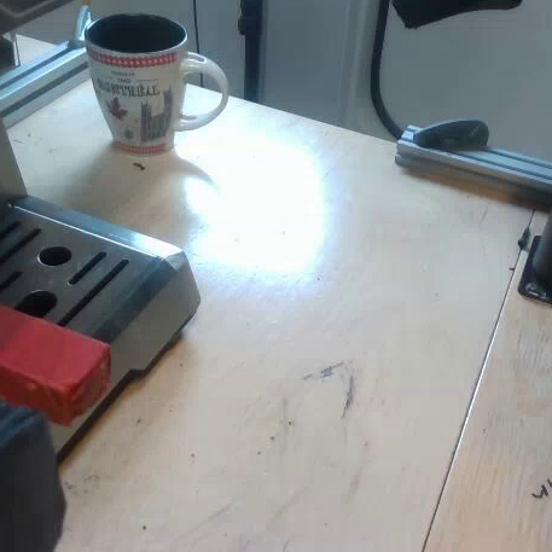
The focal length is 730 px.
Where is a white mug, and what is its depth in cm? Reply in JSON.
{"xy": [141, 62], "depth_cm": 57.8}
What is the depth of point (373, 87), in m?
1.521
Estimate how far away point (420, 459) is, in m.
0.423
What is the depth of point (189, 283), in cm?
47.1
